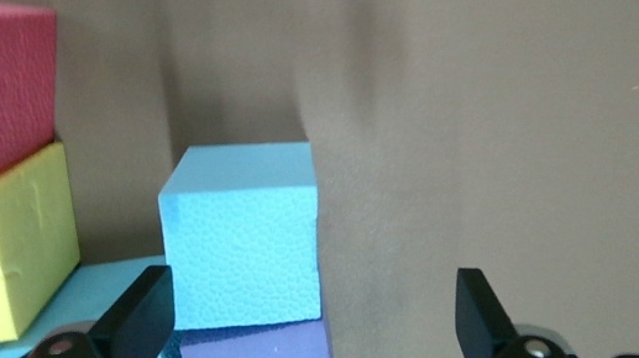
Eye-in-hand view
[INFO] the light blue cube @ 242,247 L/R of the jaws: Left
[INFO] gripper-frame up/down to the light blue cube @ 242,247: Up by 0.012m
[INFO] remaining TCP advance to the light blue cube @ 242,247: 0.013m
